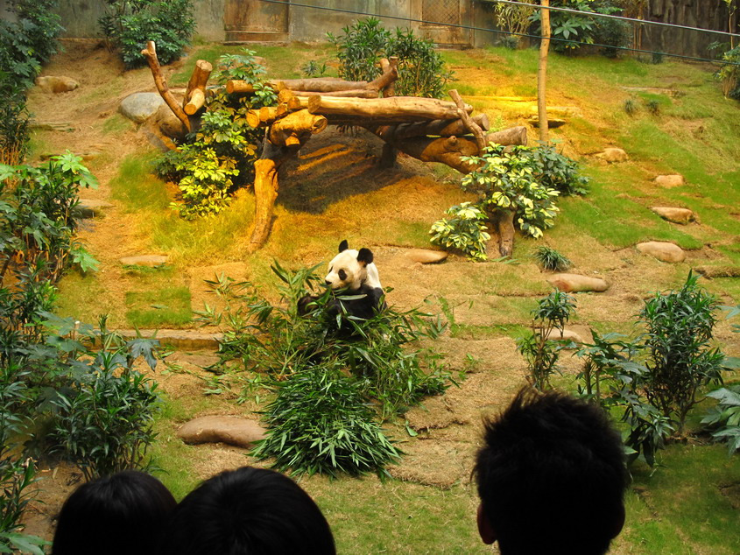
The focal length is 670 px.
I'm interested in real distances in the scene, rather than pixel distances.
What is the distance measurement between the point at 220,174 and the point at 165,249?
4.05ft

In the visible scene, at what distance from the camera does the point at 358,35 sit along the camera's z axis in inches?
418

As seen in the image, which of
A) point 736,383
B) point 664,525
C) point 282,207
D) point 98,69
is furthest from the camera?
point 98,69

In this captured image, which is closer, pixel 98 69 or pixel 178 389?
pixel 178 389

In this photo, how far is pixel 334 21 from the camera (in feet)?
48.5

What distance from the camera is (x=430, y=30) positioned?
603 inches

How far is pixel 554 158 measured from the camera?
10.2 metres

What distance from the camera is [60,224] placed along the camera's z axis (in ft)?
21.5

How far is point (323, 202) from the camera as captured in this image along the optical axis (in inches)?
377

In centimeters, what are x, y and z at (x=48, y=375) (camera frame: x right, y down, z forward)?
(-199, 60, 417)

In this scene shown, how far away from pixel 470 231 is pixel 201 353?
4.12 m

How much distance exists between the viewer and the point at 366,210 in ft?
31.4

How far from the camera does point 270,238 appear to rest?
28.3 ft

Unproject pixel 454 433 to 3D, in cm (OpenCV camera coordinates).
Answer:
(65, 120, 517)

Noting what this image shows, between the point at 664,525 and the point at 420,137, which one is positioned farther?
the point at 420,137

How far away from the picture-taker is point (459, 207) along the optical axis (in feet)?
30.7

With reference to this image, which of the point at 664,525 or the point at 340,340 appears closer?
the point at 664,525

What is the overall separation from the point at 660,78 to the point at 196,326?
12.0 metres

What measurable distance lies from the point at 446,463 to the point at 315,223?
4.99 meters

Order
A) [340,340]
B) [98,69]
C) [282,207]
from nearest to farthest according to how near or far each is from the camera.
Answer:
[340,340], [282,207], [98,69]

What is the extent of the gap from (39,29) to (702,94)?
12765mm

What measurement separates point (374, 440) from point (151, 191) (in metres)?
5.78

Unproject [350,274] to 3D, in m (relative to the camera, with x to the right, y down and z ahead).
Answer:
(-0.18, -0.03, 6.34)
